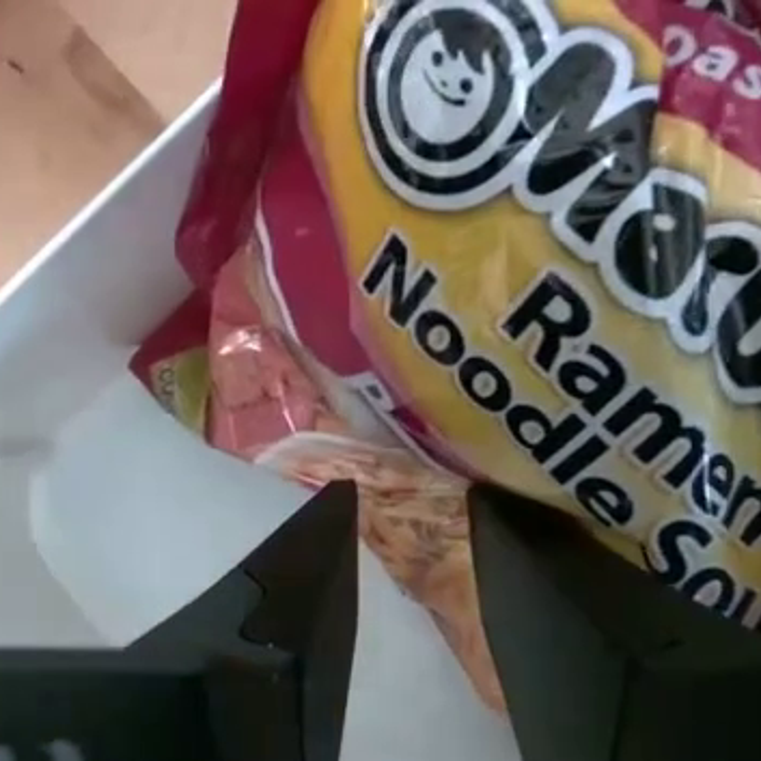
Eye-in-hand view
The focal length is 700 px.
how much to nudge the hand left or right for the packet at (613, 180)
Right 1.4 centimeters.
